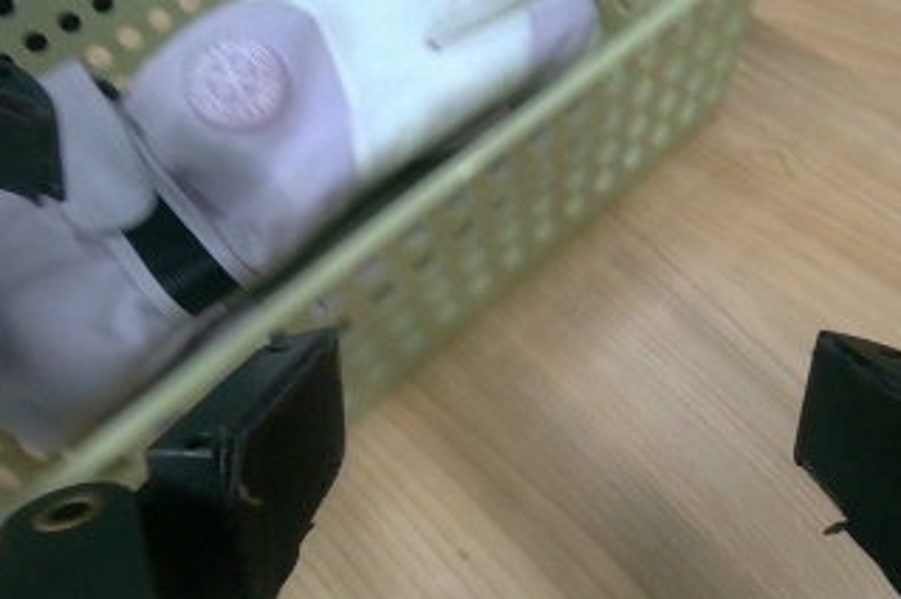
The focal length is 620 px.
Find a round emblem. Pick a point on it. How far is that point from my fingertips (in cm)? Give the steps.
Where the fingertips would meet: pixel (558, 385), depth ≈ 11.2 cm
Round emblem: pixel (235, 72), depth ≈ 18.8 cm
Ahead = object depth − fingertip depth = 18.8 − 11.2 = 7.6 cm
Right of the fingertips ≈ -9.3 cm
Down from the fingertips ≈ -9.1 cm
Total distance = √(ahead² + right² + down²) = √(7.6² + (-9.3)² + (-9.1)²) = 15.1 cm
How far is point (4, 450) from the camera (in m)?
0.174
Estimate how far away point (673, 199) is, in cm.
23.8
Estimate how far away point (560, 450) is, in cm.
20.0
